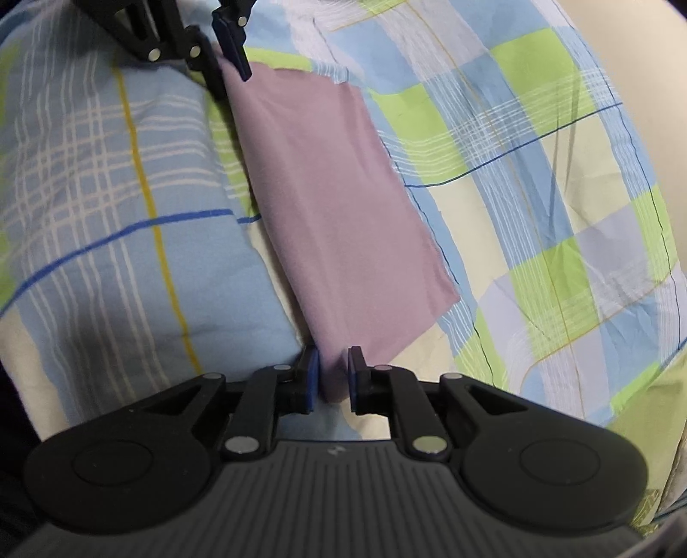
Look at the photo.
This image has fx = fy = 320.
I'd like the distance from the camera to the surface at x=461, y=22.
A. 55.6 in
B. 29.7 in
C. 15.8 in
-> C. 15.8 in
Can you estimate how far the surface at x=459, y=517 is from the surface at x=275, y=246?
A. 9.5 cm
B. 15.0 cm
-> B. 15.0 cm
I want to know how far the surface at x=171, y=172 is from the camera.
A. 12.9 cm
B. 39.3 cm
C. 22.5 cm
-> A. 12.9 cm
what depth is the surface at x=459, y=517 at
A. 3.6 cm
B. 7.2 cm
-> A. 3.6 cm
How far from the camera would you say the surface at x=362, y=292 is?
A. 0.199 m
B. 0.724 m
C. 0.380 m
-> A. 0.199 m
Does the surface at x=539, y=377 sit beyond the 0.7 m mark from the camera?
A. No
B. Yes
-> A. No
